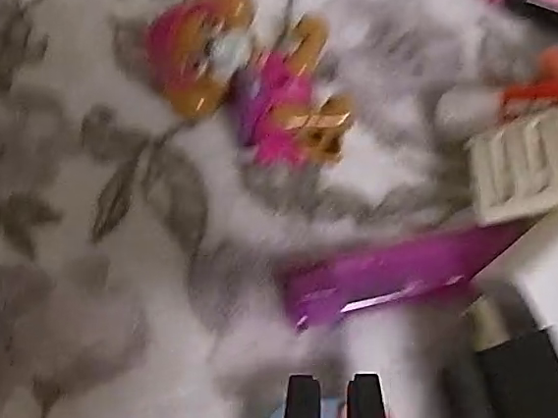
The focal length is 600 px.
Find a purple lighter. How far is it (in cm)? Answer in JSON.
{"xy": [423, 266], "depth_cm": 19.1}
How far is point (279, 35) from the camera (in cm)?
22.9
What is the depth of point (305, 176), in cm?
20.9
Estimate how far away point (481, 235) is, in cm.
19.7
